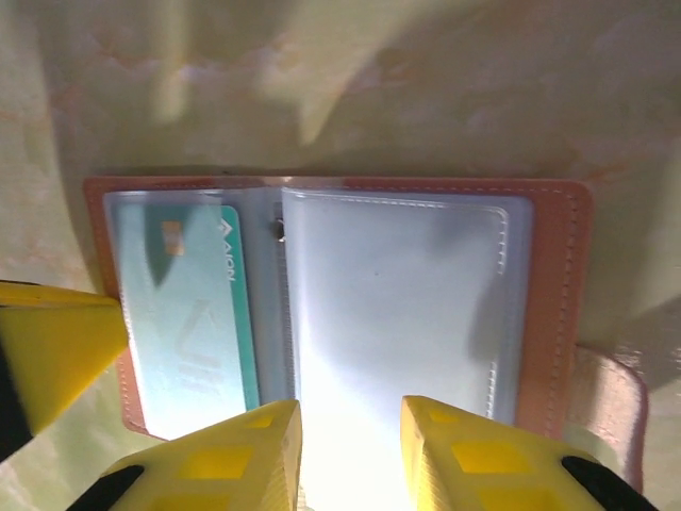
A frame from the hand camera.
quick one: gripper goes right, does it move toward the card holder at (552,298)?
yep

Gripper should avoid the card holder at (552,298). Up or down in the image?
down

Which horizontal direction in the frame leads the teal card at (193,319) to the card holder at (552,298)?
right

